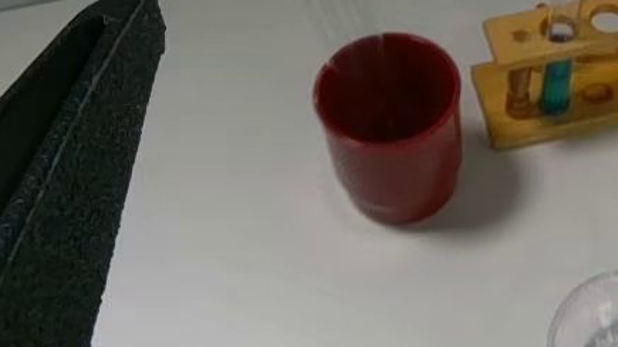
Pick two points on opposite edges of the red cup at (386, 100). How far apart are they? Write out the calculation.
True size ≈ 10.9 cm
Endpoints: (385, 33), (390, 223)
Apparent size = √((390 - 385)² + (223 - 33)²) = 190 px
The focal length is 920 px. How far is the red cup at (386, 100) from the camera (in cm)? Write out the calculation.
Distance from the camera = focal length × true size / apparent size = 920 × 10.9 / 190 = 52.8 cm
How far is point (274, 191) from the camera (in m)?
0.556
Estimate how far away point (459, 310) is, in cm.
50.0
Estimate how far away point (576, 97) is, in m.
0.575
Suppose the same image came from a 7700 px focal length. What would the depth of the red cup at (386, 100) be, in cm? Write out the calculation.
Distance from the camera = focal length × true size / apparent size = 7700 × 10.9 / 190 = 441.7 cm
